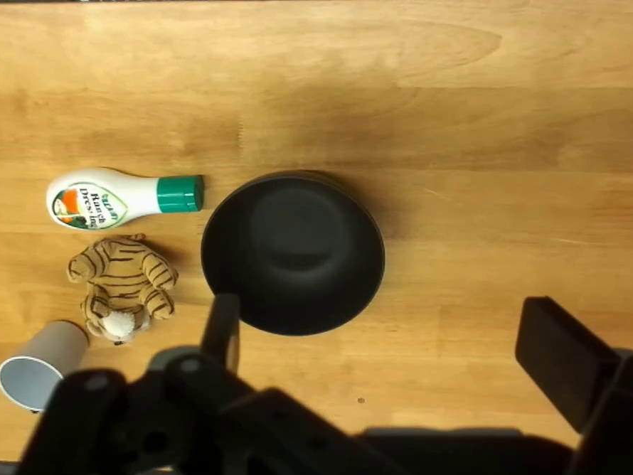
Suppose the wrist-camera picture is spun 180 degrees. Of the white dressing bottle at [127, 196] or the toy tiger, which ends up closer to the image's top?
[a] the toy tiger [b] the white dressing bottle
a
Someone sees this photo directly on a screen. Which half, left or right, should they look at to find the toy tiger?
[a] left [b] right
a
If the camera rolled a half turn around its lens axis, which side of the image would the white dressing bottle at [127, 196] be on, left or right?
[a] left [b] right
b
